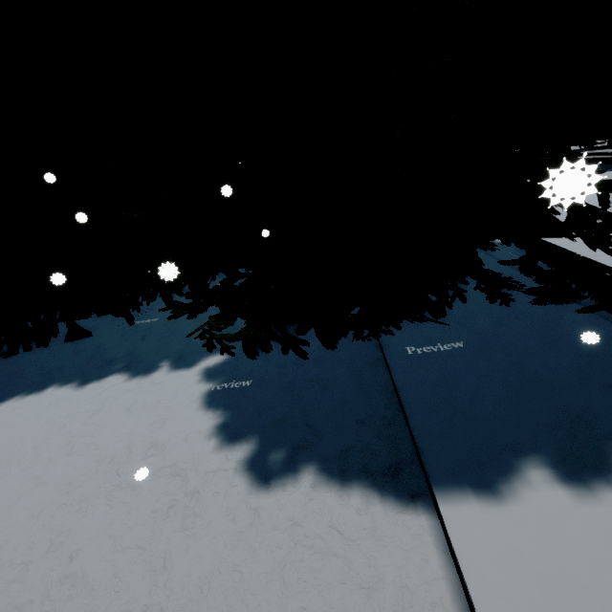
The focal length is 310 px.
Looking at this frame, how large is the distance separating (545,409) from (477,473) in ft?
2.99

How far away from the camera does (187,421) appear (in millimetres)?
3410

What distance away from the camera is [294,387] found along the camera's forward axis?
361 centimetres

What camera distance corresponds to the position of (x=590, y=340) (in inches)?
105

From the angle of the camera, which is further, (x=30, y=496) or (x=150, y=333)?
(x=150, y=333)

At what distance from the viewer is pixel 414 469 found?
7.93ft

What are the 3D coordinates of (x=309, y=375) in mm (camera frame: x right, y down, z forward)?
(41, 850, 3754)

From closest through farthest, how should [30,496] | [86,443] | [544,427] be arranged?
[544,427], [30,496], [86,443]

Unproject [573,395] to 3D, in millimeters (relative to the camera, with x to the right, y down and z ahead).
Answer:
(2269, 759, 2598)

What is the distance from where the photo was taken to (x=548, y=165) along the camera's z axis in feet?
10.8

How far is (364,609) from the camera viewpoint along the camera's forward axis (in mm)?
1733

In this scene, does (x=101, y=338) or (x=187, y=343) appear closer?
(x=187, y=343)

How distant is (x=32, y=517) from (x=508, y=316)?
5.36 meters

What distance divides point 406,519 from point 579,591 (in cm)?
89

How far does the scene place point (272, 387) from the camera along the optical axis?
367cm

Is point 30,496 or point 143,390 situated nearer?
point 30,496

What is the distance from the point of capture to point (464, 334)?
3697 mm

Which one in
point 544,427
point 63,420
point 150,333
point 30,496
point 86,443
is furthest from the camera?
point 150,333

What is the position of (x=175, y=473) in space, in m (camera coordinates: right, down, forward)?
(-1.20, 1.54, 2.81)

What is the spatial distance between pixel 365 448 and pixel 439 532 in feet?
2.63

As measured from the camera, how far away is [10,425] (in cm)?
398

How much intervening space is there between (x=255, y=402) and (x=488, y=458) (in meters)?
2.28

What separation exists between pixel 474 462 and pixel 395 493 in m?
0.63
